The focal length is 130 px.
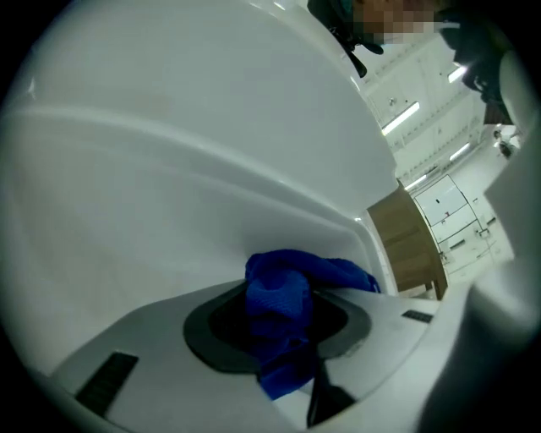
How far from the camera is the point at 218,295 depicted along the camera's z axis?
0.229ft

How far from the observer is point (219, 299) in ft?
0.214

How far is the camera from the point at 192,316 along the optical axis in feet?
0.157

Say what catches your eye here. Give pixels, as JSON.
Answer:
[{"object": "blue cloth", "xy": [279, 287]}]

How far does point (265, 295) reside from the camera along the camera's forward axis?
0.239ft

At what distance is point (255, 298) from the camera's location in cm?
7.2

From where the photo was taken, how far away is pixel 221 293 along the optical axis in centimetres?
7.3

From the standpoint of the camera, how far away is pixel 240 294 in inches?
3.01

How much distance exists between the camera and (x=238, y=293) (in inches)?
3.00
